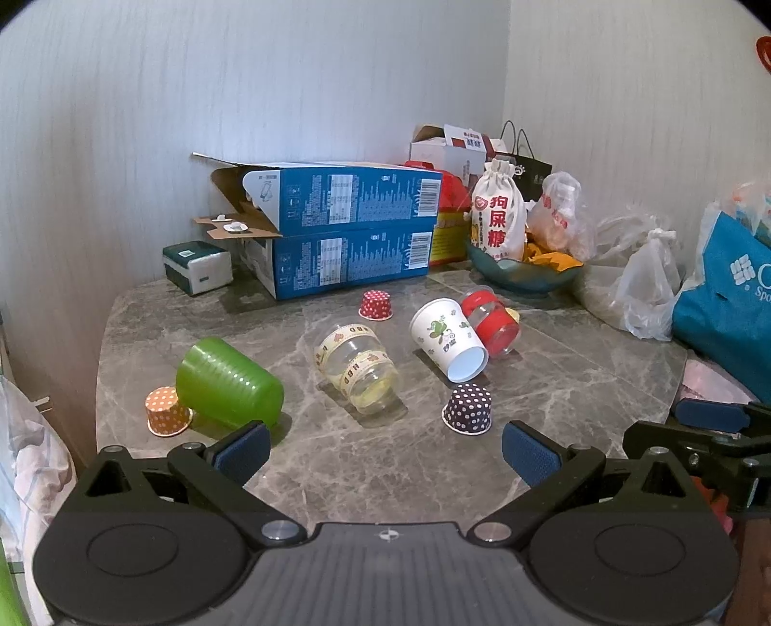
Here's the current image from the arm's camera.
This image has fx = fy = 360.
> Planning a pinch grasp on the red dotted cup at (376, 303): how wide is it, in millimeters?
42
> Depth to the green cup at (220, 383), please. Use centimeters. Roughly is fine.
27
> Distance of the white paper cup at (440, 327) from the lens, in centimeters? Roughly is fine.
38
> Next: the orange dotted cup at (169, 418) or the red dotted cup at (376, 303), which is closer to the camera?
orange dotted cup
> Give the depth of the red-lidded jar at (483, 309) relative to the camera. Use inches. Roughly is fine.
17
